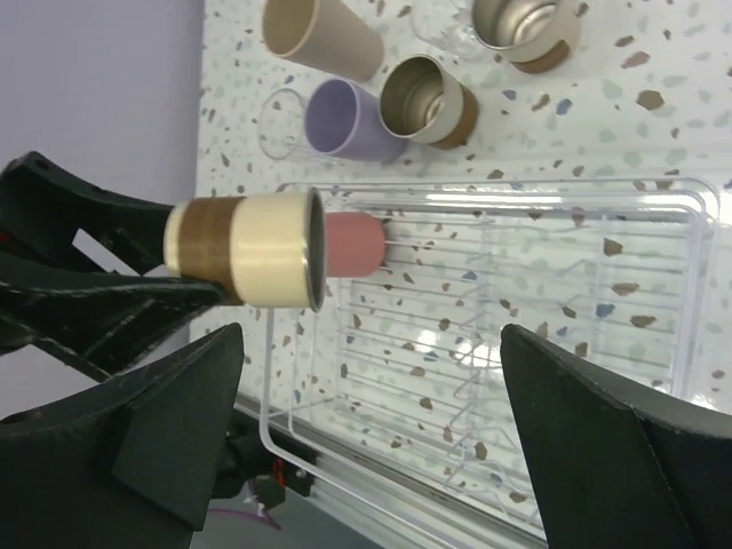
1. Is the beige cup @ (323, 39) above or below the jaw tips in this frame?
above
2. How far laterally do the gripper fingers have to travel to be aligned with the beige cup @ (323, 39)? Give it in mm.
left: 53
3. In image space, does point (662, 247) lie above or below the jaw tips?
above
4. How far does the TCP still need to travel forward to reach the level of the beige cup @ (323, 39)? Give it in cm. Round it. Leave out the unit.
40
